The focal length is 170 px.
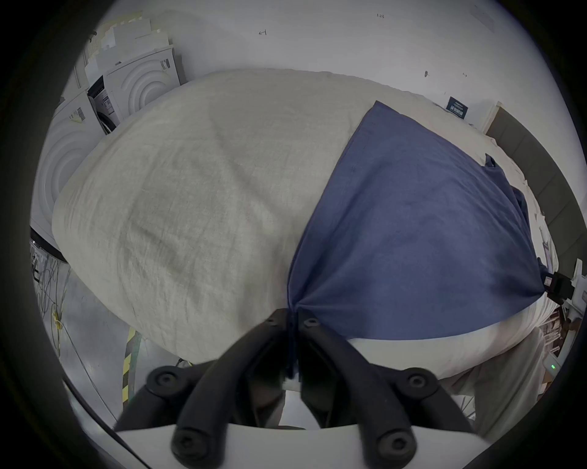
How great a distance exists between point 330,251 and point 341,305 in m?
0.047

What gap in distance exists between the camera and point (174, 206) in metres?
0.167

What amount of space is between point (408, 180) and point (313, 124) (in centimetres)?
17.6

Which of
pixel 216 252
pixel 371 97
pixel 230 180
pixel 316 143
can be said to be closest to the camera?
pixel 216 252

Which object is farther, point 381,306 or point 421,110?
point 421,110

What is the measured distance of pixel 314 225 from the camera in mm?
158

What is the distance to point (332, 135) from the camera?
0.237 meters

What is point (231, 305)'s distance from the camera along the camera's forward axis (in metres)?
0.123

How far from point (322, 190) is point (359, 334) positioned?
0.144 m

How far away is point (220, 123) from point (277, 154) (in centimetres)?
16.0

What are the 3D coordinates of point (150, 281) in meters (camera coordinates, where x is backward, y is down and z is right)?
(-0.127, 0.045, -0.140)

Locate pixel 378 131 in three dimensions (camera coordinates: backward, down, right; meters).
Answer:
(-0.246, -0.181, 0.148)

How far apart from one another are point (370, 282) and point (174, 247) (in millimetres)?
186

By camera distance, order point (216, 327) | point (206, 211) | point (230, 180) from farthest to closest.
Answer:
point (230, 180) > point (206, 211) > point (216, 327)

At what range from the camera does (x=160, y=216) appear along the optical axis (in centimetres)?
16.0

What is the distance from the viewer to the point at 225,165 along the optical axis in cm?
19.7

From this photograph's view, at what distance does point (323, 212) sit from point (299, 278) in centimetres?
6.9

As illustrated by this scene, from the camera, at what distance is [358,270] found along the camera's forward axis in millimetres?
142

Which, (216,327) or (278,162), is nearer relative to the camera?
(216,327)

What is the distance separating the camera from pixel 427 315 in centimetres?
12.5

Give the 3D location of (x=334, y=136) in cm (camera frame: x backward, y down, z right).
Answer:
(-23.6, -15.2, 6.3)

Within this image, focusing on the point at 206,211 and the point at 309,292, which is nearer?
the point at 309,292

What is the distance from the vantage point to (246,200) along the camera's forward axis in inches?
6.67
